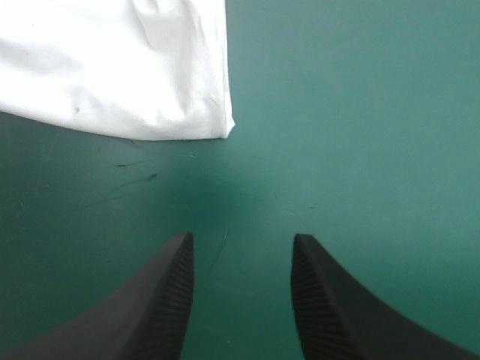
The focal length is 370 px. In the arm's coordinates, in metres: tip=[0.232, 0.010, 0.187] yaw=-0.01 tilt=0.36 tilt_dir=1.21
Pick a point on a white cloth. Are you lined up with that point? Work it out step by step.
White cloth: pixel (130, 69)
Spot straight below the gripper: (218, 208)
Error right in the picture ≈ -0.053 m
Error up in the picture ≈ 0.081 m
Picture right, in the arm's axes = (cos(yaw), sin(yaw)) = (cos(-0.01), sin(-0.01)) = (1.000, -0.010)
Picture up, in the arm's axes = (-sin(yaw), cos(yaw)) = (0.010, 1.000)
Move = error right × picture right + error up × picture up = -0.053 × (1.000, -0.010) + 0.081 × (0.010, 1.000) = (-0.052, 0.082) m
Target = tip + move = (0.232, 0.010) + (-0.052, 0.082) = (0.180, 0.092) m
Distance to move = √((-0.052)² + 0.082²) = 0.097 m
Lined up (within 0.02 m)? 0.097 ≥ 0.02, so no
